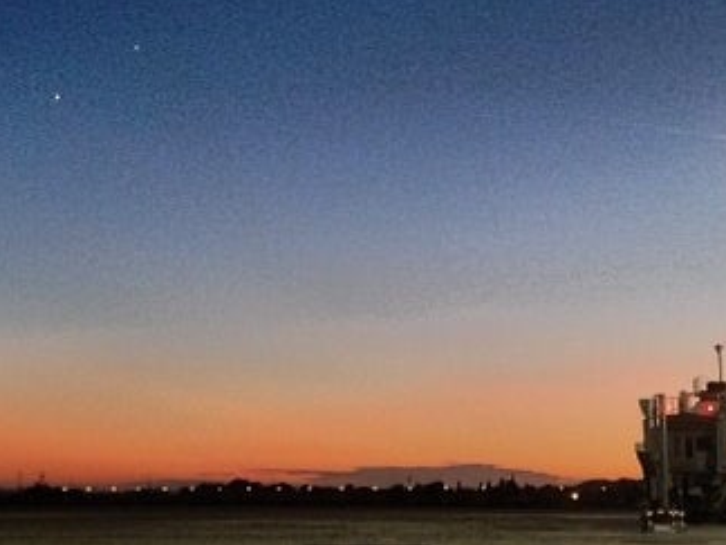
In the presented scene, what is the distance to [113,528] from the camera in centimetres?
6182

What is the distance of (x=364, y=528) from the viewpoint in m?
61.9

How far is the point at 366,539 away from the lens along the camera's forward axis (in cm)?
5019

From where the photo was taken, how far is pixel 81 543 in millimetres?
46897

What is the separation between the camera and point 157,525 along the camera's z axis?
65683 millimetres

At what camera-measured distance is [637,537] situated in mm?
55103

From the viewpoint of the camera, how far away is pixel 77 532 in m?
56.4

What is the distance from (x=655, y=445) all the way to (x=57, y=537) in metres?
33.9

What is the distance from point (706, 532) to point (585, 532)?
480 centimetres

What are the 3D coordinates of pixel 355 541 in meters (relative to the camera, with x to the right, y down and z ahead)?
(-0.25, 8.52, 48.58)

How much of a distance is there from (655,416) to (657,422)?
0.85 metres

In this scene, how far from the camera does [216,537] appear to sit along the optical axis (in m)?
52.0

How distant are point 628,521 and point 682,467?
3.96m

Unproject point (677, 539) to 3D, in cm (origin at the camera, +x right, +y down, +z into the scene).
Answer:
(1072, 909, 5266)

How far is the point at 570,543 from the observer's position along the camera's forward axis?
155 feet

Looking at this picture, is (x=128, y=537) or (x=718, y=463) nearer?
(x=128, y=537)

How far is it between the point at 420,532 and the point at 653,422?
74.4 ft

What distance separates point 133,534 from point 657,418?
28.5m

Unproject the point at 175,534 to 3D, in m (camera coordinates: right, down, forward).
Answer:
(-6.66, 9.33, 54.37)

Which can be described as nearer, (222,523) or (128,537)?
(128,537)
